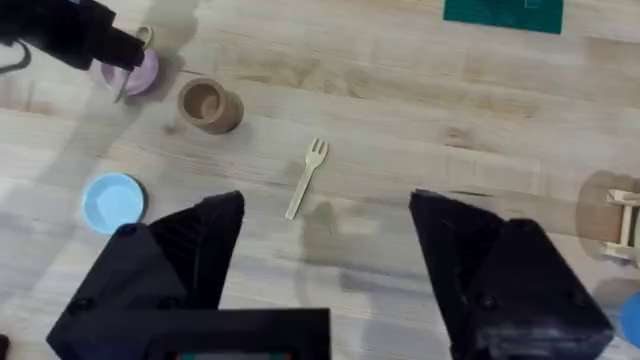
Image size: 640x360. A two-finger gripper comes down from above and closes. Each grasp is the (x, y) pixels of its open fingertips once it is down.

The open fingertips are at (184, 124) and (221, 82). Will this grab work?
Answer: Yes

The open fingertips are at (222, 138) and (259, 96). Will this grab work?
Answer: No

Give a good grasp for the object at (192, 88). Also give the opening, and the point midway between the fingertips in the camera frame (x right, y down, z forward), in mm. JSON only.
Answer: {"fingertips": [[189, 132], [232, 85]], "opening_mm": 80, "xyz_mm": [-144, -83, 463]}

